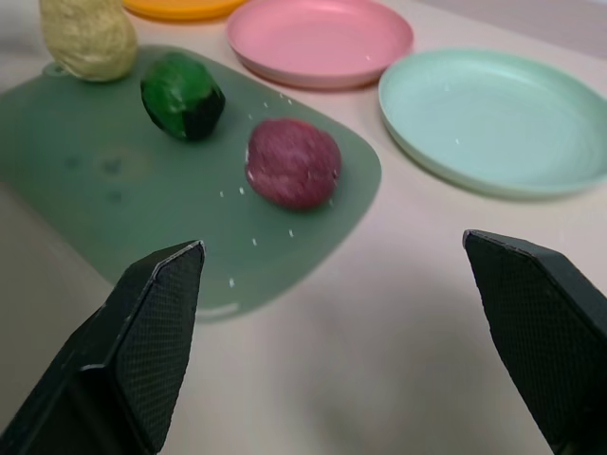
I'm wondering whether the maroon-pink round toy is less wide than 93 mm. Return a boolean. True
please estimate depth for the maroon-pink round toy
Answer in mm. 221
